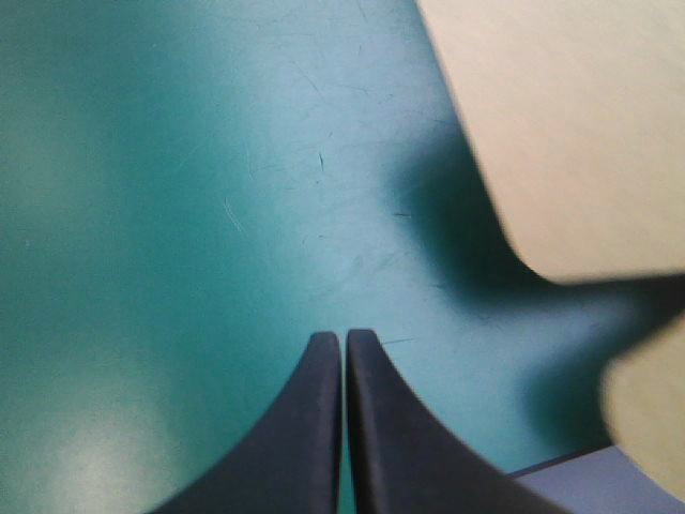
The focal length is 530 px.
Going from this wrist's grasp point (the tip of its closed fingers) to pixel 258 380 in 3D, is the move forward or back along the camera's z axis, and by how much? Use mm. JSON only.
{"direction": "forward", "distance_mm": 130}

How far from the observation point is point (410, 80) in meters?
0.294

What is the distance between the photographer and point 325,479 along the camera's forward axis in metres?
0.065

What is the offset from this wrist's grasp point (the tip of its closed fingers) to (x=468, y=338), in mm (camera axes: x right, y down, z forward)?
(61, 21, 136)

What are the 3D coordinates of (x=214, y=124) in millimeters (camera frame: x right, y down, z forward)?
(-67, -57, 286)

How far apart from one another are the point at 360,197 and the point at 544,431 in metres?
0.141

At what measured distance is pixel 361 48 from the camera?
30.0 cm

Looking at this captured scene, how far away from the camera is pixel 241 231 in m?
0.270

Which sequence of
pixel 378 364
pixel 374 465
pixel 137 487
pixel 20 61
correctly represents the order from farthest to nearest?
pixel 20 61, pixel 137 487, pixel 378 364, pixel 374 465

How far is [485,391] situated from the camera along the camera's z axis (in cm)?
25.0

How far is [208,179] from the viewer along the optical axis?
0.910 ft

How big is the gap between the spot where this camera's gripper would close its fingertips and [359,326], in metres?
0.138

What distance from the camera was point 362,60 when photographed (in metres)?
0.298

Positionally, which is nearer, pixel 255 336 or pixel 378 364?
pixel 378 364

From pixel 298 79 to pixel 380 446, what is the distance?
25.0 centimetres

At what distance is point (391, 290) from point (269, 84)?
132mm

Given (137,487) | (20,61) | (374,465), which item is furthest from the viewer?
(20,61)

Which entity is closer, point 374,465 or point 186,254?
point 374,465

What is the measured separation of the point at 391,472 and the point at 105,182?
9.91 inches

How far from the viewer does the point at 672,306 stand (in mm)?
261

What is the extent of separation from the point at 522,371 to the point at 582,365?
0.029 meters

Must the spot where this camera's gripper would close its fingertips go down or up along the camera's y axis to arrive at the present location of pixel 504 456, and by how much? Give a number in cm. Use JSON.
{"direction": "down", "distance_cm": 7.1}

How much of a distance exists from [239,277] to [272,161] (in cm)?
6.4

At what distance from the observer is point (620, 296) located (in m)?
0.262

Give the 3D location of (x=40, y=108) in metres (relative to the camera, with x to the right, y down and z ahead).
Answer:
(-0.160, -0.066, 0.287)

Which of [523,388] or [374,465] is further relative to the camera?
[523,388]

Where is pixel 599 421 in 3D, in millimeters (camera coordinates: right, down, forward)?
(121, 88, 246)
